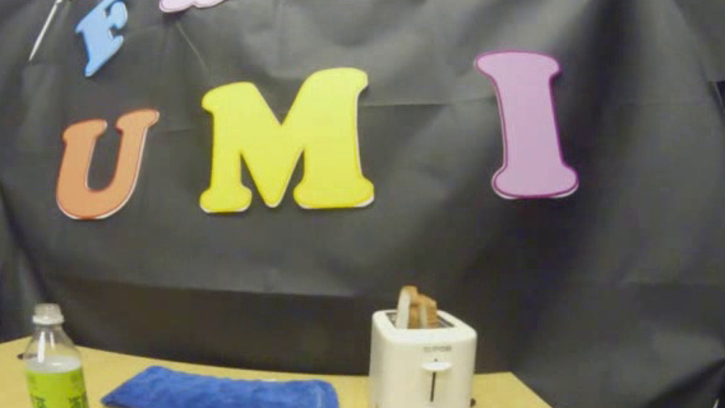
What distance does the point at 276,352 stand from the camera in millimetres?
785

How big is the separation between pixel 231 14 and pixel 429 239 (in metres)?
0.749

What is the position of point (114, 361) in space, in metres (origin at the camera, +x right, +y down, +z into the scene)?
(-0.536, 0.376, 0.740)

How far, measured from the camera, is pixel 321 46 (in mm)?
849

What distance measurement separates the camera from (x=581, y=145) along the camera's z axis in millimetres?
699

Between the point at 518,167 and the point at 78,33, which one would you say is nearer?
the point at 518,167

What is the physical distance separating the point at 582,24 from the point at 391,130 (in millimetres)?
495

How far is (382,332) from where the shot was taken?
56.0 cm

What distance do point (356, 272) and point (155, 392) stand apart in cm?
43.4

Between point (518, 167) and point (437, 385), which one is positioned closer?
point (437, 385)

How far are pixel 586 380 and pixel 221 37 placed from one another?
1.131 metres

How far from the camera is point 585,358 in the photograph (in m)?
0.661

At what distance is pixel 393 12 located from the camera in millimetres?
832

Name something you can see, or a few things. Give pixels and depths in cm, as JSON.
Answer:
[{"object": "towel", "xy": [224, 400], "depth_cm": 57.3}]

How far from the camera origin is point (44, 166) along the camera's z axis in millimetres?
893

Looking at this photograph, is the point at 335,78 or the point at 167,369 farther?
the point at 335,78

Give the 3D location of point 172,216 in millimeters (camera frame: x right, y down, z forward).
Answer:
(-399, 18, 833)

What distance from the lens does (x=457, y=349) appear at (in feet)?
1.574
